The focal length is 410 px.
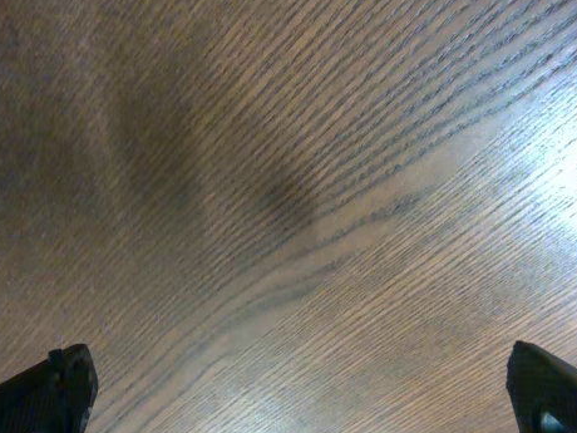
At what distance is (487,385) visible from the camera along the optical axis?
0.18 meters

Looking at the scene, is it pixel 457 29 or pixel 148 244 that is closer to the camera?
pixel 457 29

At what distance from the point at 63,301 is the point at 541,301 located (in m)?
0.19

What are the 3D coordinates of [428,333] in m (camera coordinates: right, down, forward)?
(0.058, 0.048, 0.168)

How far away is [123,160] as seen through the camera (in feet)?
0.47

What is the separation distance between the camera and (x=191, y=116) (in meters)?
0.14

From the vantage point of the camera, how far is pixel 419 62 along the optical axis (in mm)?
127

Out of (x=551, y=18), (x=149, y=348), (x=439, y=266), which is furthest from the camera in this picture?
(x=149, y=348)

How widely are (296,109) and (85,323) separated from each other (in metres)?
0.13

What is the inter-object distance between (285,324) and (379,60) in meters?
0.11

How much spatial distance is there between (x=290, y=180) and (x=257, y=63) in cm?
4.0

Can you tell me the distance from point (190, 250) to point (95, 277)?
0.04m

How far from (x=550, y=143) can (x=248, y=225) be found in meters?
0.11

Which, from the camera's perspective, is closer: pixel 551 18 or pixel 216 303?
pixel 551 18

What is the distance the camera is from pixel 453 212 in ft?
0.48

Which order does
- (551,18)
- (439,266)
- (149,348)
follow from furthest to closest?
(149,348) → (439,266) → (551,18)

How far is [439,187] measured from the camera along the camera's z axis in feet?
0.47

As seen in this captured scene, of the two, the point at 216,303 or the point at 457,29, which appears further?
the point at 216,303

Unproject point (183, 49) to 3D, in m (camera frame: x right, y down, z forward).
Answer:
(-0.033, -0.053, 0.129)

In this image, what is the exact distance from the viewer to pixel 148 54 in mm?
130

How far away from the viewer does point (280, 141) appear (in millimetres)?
139

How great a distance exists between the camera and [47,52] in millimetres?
131

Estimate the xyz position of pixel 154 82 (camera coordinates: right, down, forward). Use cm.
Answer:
(-4.4, -4.4, 13.3)
